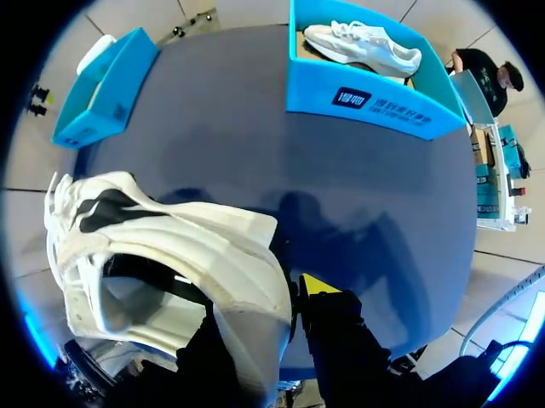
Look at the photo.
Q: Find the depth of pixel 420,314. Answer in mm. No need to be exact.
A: About 328 mm
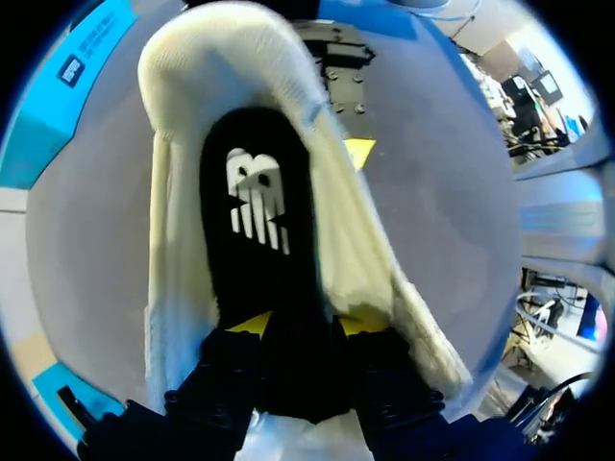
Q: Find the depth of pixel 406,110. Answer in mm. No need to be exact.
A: About 152 mm
